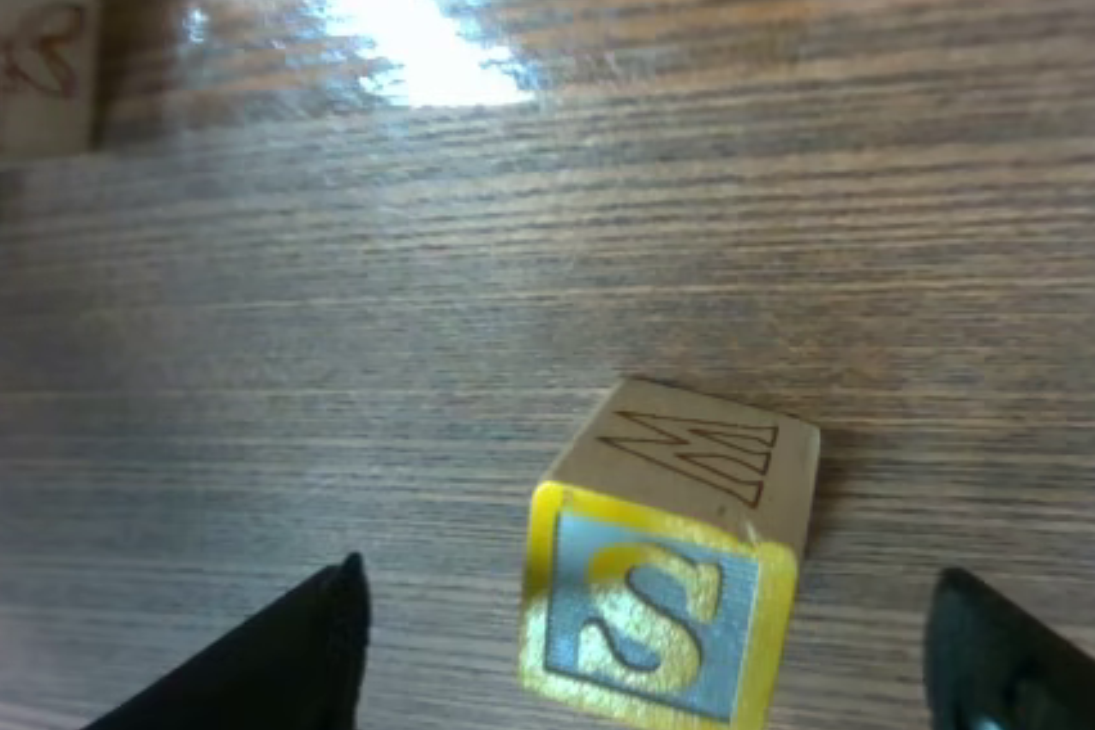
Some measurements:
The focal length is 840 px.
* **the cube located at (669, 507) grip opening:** 0.029 m.
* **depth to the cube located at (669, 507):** 0.088 m.
